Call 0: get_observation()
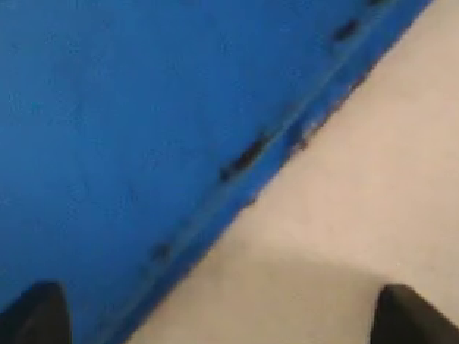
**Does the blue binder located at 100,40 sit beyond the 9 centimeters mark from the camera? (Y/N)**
Y.

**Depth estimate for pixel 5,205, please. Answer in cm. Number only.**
16.6

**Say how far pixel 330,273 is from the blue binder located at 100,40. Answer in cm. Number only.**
6.2

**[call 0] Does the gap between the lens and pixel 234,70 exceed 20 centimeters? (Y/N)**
N.

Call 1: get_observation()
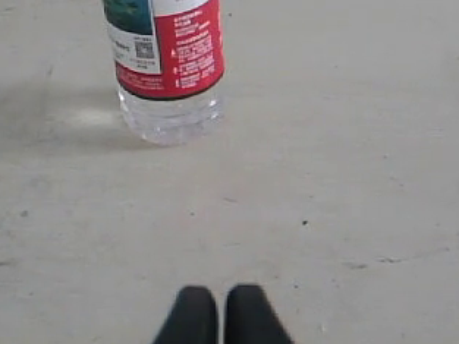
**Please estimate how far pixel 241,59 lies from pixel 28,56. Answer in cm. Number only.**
15.2

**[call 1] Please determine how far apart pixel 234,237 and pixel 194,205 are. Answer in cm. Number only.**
3.3

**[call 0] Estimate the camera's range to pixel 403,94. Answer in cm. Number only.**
11.8

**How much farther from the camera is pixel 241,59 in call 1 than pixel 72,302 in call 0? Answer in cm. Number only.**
33.1

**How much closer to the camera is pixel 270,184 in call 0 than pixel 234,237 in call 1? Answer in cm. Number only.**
22.2

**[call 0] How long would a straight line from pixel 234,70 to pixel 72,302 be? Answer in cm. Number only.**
6.9

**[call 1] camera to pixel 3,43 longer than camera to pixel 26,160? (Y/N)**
Y.

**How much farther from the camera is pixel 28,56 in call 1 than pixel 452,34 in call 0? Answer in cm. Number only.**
40.0

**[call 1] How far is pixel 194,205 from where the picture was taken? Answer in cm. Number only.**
38.1

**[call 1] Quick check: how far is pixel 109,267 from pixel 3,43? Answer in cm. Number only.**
24.9

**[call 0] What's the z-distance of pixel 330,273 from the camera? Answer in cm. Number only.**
13.4

